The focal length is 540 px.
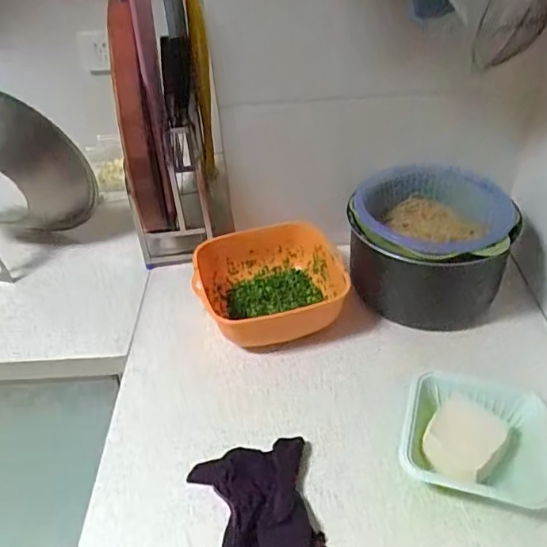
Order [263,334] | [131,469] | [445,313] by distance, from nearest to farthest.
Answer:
[131,469] → [263,334] → [445,313]

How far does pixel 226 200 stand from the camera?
4.703ft

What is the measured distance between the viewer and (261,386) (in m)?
0.712

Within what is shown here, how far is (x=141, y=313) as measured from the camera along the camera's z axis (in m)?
0.810

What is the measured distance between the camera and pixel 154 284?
34.60 inches

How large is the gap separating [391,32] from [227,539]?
64.2 cm

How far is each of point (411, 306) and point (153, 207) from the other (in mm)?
486

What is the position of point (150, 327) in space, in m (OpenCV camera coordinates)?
(-0.183, 0.080, 0.807)

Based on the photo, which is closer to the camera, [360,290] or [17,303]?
[360,290]

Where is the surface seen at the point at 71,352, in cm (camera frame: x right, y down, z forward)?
(-29.0, 11.3, 78.0)

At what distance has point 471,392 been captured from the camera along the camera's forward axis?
64.0cm

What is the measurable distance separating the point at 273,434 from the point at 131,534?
18.7cm

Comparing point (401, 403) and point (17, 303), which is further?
point (17, 303)

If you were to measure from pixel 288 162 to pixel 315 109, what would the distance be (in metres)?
0.227

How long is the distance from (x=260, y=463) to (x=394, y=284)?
0.309 meters

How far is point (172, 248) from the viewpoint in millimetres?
890

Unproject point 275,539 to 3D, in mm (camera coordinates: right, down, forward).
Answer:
(2, 273, 555)

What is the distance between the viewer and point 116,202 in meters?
1.071

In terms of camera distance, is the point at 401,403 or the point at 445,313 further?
the point at 445,313

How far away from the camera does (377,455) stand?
61.1 centimetres

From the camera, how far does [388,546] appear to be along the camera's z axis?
0.546 meters

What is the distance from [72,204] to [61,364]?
306 mm

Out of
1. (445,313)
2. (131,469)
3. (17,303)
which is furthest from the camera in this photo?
(17,303)
